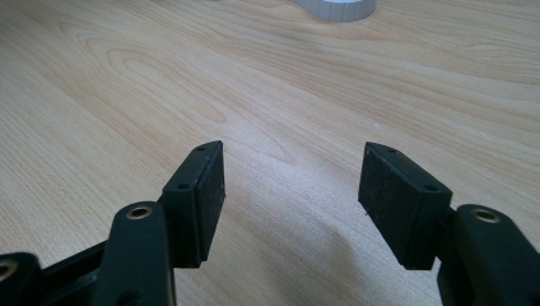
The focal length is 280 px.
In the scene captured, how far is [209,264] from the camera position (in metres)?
0.115

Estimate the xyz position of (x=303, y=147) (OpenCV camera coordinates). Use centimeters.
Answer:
(1.8, -0.3, 14.8)

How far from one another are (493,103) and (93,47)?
0.280 m

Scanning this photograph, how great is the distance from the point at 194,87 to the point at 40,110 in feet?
0.329

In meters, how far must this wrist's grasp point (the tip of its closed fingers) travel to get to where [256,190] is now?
0.030

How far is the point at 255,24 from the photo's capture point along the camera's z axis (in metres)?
0.223

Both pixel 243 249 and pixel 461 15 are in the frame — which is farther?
pixel 461 15

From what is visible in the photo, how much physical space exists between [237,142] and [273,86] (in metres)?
0.049

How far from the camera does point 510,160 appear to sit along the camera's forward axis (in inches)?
5.41

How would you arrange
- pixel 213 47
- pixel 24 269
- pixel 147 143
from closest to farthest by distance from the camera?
pixel 24 269 < pixel 147 143 < pixel 213 47

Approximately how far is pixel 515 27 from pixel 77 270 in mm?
289

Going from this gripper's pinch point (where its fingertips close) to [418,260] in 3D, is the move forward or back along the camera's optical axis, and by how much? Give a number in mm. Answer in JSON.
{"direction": "back", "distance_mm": 37}

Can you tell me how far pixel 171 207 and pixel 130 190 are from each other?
8.4 cm

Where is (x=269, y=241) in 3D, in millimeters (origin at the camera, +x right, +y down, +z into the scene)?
(0, 38, 120)

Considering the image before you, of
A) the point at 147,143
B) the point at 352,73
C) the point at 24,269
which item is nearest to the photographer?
the point at 24,269

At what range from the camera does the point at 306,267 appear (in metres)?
0.113

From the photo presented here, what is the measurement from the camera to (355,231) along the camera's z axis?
0.395ft

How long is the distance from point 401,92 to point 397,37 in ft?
0.196

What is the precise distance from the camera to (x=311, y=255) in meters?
0.115

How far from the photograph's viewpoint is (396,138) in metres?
0.149

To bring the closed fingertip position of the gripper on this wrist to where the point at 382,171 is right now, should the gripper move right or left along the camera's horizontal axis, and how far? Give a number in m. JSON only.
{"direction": "right", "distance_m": 0.026}

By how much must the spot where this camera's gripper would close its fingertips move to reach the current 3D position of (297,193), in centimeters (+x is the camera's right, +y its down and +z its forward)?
(0.5, 1.3, 2.0)

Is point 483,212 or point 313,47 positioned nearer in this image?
point 483,212

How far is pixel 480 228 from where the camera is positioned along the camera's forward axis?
6.1cm

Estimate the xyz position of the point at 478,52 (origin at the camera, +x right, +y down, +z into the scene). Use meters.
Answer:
(0.142, -0.068, 0.187)

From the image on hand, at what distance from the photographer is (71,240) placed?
0.409ft

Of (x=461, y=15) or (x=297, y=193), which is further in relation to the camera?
(x=461, y=15)
